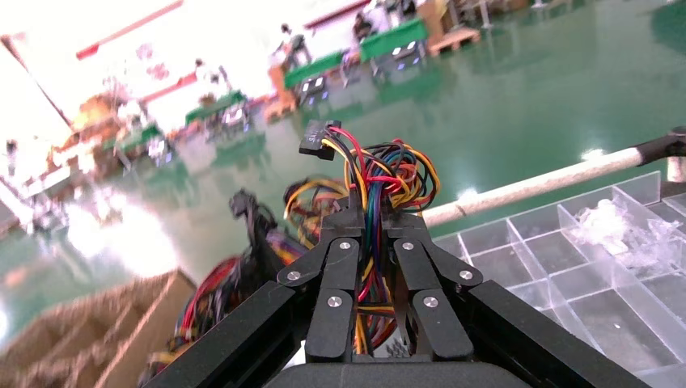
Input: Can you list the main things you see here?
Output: I see a black gripper, bundled cables, a clear divided tray, a brown divided box, a pale pole, and tables and people in the background.
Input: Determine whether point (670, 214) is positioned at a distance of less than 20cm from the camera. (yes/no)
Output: no
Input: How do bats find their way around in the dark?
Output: Many bats use echolocation, making high-pitched calls and listening for the echoes.
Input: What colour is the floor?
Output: The floor is green.
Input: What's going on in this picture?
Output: A black gripper holds a bundle of colourful cables in a large, bright indoor workspace, with tables and people in the blurry background.
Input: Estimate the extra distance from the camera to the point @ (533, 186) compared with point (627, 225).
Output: 7.6cm
